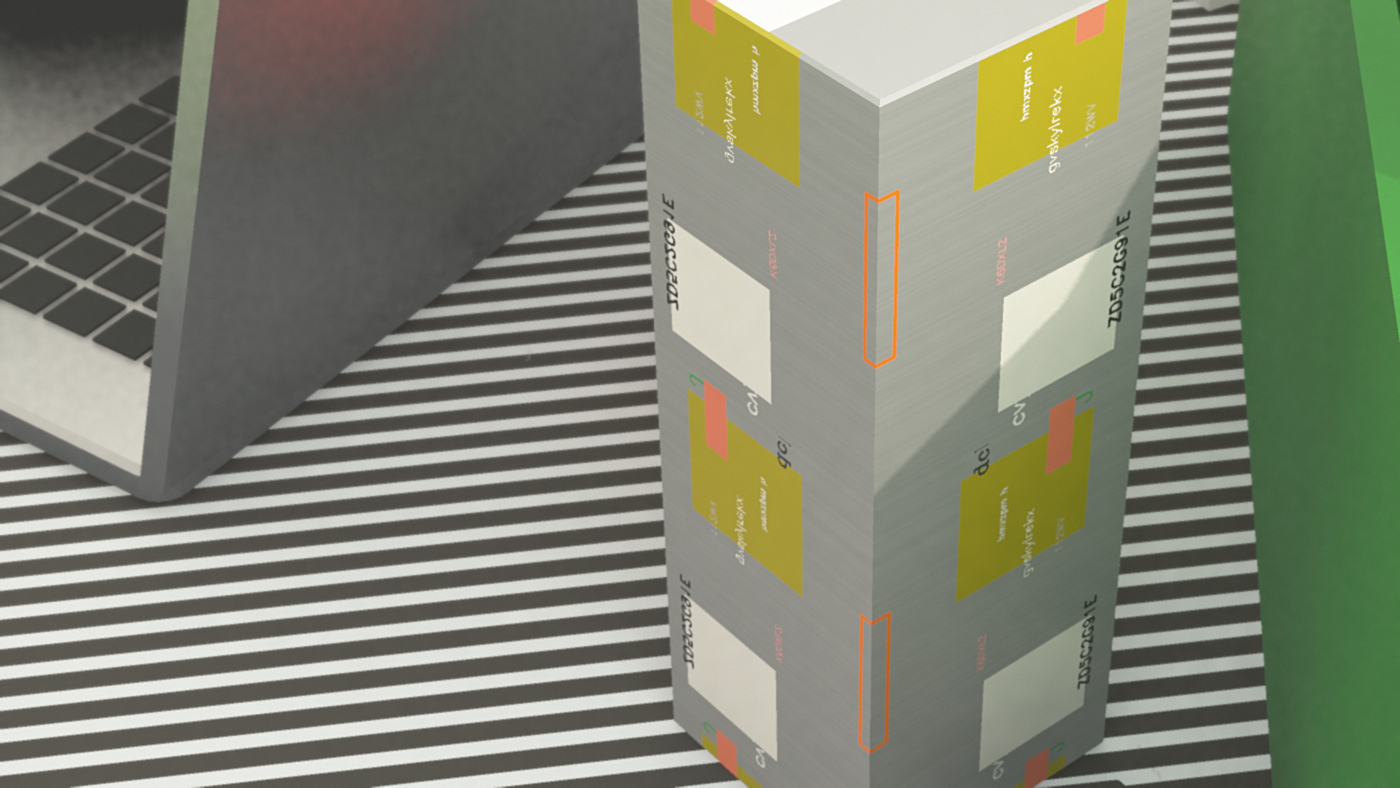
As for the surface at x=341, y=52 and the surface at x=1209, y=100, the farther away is the surface at x=1209, y=100.
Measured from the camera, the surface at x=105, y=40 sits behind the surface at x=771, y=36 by 0.374 meters.
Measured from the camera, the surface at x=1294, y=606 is 0.561 meters away.
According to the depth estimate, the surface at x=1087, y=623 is 0.566 meters from the camera.
